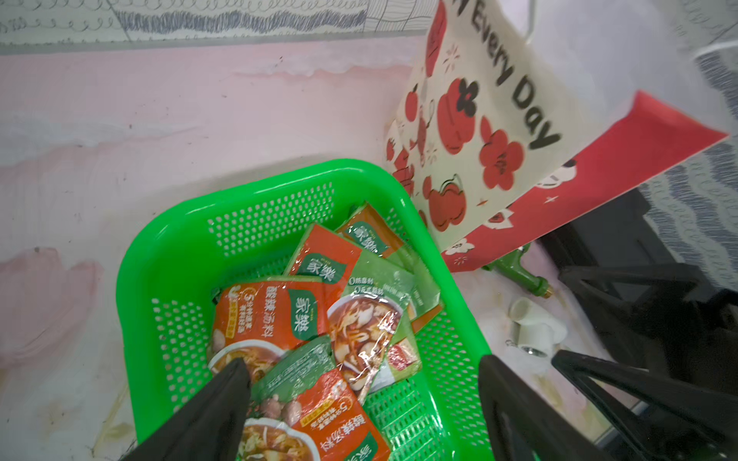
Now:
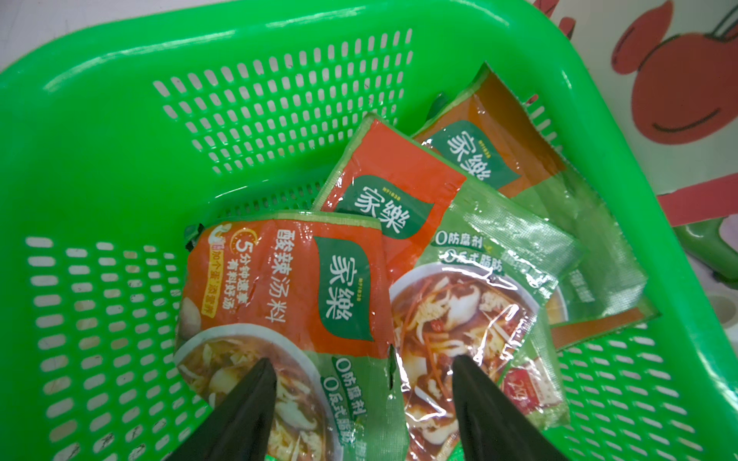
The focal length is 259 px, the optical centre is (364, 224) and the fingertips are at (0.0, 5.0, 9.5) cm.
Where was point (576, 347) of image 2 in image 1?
[422, 330]
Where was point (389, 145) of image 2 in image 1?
[323, 236]
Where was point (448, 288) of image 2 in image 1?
[358, 306]
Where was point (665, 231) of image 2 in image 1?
[445, 268]
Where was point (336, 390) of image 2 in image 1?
[301, 367]
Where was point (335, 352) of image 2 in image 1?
[300, 348]
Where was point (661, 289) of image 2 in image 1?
[446, 295]
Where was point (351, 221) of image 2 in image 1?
[306, 279]
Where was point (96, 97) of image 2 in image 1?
[181, 230]
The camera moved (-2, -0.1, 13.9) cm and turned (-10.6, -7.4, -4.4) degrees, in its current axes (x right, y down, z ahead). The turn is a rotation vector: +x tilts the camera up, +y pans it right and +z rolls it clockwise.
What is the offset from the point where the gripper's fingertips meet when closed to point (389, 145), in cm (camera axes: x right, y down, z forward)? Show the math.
Match in image 1: (323, 236)
Lens distortion: small, but non-square pixels can throw off triangulation
Depth by eye ≈ 13.6 cm
Right of the camera ≈ 1.3 cm
Down from the camera ≈ -3.9 cm
From the fingertips = (right, down, depth) - fingertips = (1.3, -3.9, 13.6) - (0.0, 5.0, 9.5) = (1.3, -8.9, 4.1) cm
Between the fingers? no
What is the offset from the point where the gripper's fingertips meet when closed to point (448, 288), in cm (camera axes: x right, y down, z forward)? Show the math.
Match in image 1: (358, 306)
Lens distortion: small
Corrected for the turn = (358, 306) rotated by (10.6, 7.4, 4.4) degrees = (387, 256)
Disparity in x = 387 - 448 = -61 px
Pixels from centre = 387 - 364 = 23 px
Depth = (focal length · move right - pixels from centre · move ahead) / disparity = (259 · (-2) - 23 · 13.9) / (-61) = (-518 - 319.7) / (-61) = -837.7 / (-61) = 13.7 cm
Right of the camera ≈ 4.5 cm
Down from the camera ≈ 3.2 cm
From the fingertips = (right, down, depth) - fingertips = (4.5, 3.2, 13.7) - (0.0, 5.0, 9.5) = (4.5, -1.8, 4.2) cm
Between the fingers? no
